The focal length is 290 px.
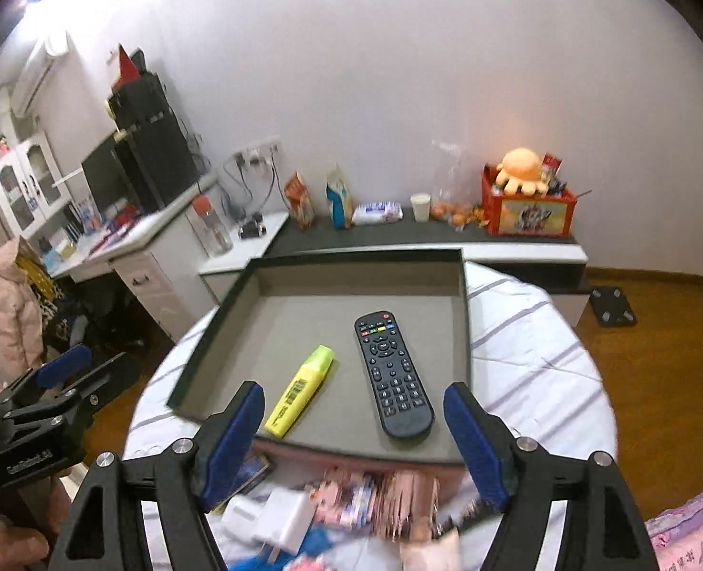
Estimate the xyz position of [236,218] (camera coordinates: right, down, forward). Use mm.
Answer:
(-552, -330, 1330)

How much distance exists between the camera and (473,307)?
324mm

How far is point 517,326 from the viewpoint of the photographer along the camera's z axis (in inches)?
11.27

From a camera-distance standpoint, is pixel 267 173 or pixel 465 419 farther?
pixel 267 173

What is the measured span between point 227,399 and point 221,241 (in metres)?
0.982

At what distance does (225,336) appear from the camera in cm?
33.5

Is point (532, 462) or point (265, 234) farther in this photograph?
point (265, 234)

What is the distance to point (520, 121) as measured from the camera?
82.7 centimetres

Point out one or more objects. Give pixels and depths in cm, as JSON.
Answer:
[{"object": "white charger plug", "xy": [284, 513], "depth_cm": 17.2}, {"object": "shallow dark-rimmed box", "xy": [358, 265], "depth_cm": 36.4}, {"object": "yellow highlighter", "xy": [301, 390], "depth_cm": 26.9}, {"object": "white striped cloth", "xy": [525, 346], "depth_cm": 26.5}, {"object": "black remote", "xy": [392, 373], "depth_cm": 26.2}]

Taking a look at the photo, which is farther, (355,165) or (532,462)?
(355,165)

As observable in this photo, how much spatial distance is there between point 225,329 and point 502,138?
3.575 ft

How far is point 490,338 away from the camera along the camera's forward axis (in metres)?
0.285

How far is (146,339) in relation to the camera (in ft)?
5.147

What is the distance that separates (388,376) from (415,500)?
0.120 metres

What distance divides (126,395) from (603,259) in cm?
268.3

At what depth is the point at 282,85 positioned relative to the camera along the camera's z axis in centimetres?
91.5

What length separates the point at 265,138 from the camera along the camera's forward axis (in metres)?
1.081

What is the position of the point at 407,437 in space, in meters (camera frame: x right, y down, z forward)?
(0.046, 0.124, 0.215)
